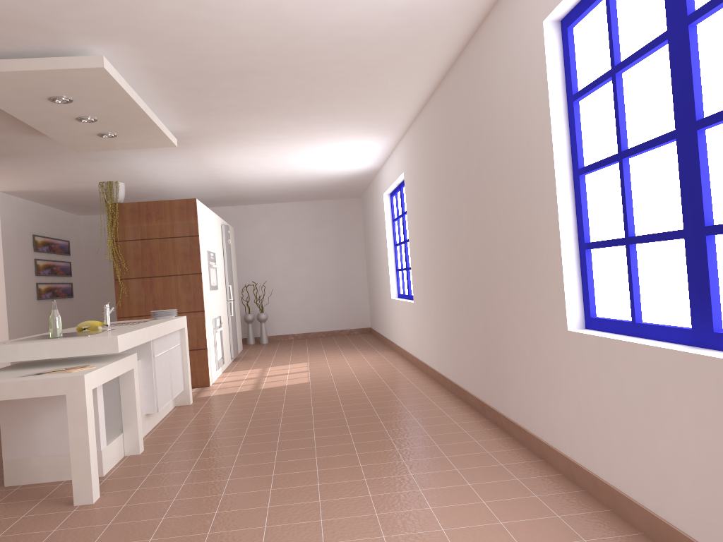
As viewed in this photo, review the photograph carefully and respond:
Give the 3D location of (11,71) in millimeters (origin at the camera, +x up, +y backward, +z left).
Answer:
(1145, -3594, 2008)

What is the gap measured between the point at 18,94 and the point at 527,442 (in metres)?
3.78

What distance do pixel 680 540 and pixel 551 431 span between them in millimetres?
1088

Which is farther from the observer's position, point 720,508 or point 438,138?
point 438,138

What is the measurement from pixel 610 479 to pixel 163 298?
511 centimetres

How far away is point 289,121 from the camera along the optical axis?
18.8 feet

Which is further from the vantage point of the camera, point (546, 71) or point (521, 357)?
point (521, 357)

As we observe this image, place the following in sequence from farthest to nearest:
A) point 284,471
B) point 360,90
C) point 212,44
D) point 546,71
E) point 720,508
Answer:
point 360,90
point 212,44
point 284,471
point 546,71
point 720,508

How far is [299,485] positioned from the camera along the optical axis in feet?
10.4

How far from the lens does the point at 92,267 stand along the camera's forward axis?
11080 millimetres

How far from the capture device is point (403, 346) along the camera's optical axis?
7.81m

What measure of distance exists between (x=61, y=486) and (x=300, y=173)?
18.7ft

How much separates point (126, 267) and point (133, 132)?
1873 millimetres

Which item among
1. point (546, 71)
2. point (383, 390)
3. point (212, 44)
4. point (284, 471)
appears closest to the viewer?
point (546, 71)

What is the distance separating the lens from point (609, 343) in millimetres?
2489

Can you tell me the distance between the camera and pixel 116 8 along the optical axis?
320cm

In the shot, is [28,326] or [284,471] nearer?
[284,471]

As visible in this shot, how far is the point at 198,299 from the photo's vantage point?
662cm

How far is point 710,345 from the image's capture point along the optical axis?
6.57ft

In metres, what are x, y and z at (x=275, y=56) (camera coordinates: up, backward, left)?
(1.39, -4.05, 0.56)

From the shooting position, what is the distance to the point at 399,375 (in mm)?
6412

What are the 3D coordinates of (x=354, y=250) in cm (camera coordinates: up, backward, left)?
(37, -1152, 12)

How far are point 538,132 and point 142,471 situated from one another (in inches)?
113
